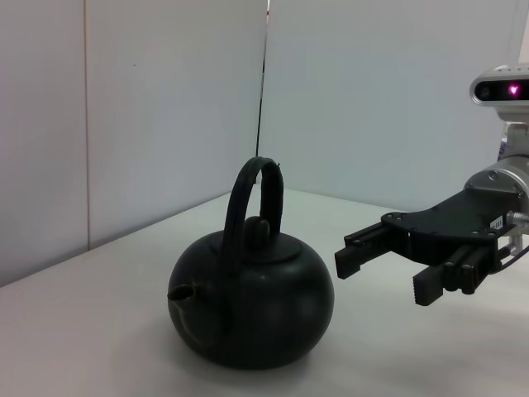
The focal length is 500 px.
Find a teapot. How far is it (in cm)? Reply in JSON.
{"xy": [250, 295], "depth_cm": 35.4}
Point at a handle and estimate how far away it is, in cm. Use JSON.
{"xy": [273, 178], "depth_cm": 41.5}
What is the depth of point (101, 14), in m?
0.553
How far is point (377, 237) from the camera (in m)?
0.372
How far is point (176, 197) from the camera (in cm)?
74.5
